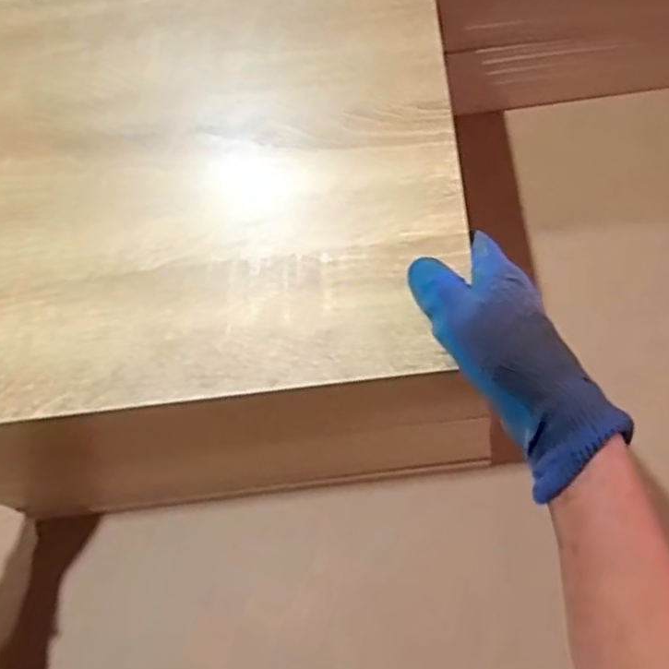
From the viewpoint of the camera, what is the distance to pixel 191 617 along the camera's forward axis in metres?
0.608

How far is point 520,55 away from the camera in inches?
26.40

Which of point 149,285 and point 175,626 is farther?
point 175,626

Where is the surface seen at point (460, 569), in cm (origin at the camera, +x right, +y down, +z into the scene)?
(10.1, 18.0, 56.8)

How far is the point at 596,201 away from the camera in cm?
66.6

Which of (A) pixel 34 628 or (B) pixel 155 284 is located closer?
(B) pixel 155 284

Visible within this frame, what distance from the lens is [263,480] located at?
0.627 meters

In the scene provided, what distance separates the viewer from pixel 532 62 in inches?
26.74

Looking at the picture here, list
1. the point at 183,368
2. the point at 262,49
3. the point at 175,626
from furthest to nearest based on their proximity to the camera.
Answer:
the point at 175,626
the point at 262,49
the point at 183,368

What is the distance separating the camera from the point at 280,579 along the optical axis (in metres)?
0.600

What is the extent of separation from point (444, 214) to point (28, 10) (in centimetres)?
40.3

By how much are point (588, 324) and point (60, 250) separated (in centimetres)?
43.8

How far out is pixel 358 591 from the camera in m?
0.578

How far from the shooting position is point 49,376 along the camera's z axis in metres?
0.454

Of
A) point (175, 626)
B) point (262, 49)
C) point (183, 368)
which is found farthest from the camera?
point (175, 626)

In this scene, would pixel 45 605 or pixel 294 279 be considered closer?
pixel 294 279

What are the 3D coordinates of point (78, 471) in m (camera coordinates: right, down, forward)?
(-0.201, 0.106, 0.637)

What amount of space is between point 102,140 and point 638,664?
466 millimetres

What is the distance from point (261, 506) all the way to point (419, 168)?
319mm

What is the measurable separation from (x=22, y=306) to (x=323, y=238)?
0.622 feet

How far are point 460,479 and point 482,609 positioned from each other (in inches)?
3.77

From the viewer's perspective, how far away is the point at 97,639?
0.613 metres

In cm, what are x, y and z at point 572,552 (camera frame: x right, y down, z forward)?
(12.0, 10.8, 35.6)
